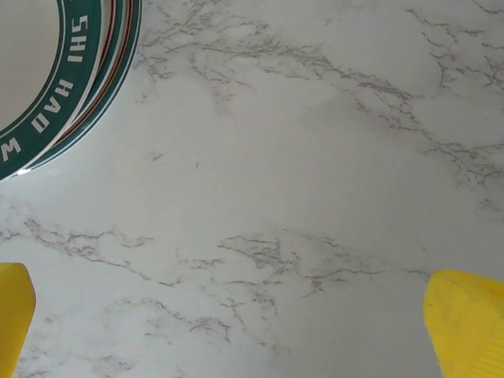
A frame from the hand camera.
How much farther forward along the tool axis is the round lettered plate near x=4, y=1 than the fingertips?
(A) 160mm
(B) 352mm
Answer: A
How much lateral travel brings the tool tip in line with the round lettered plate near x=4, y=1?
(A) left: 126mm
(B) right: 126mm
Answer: A
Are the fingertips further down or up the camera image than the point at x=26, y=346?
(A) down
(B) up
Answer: B
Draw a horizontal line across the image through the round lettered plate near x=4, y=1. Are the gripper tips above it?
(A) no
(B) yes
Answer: A
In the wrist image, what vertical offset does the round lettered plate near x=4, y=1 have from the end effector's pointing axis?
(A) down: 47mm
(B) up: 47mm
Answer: B
